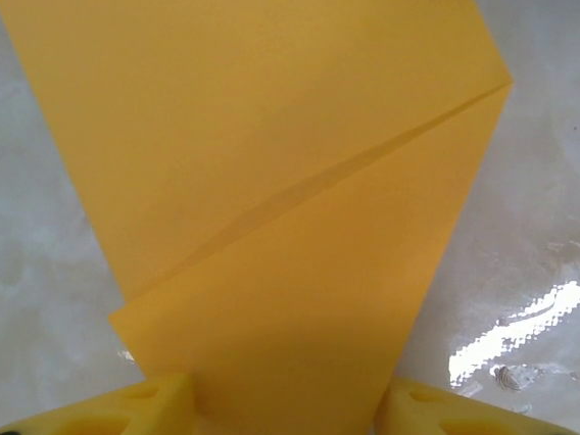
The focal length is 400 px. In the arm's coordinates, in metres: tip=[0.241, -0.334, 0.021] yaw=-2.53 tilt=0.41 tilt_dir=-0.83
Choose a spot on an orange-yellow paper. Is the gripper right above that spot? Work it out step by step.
Orange-yellow paper: pixel (271, 154)
Going straight down, the gripper lands at: (284, 394)
Gap right in the image: about -0.003 m
Gap up in the image: about 0.055 m
Image right, in the arm's axes = (cos(yaw), sin(yaw)) = (cos(-2.53), sin(-2.53)) = (-0.819, -0.574)
Image up, in the arm's axes = (-sin(yaw), cos(yaw)) = (0.574, -0.819)
Move = gap right * image right + gap up * image up = -0.003 * (-0.819, -0.574) + 0.055 * (0.574, -0.819) = (0.034, -0.043) m
Target = tip + move = (0.241, -0.334) + (0.034, -0.043) = (0.275, -0.377) m
Distance to move = sqrt(0.034^2 + (-0.043)^2) = 0.055 m
Lined up (within 0.02 m)? 0.055 >= 0.02, so no
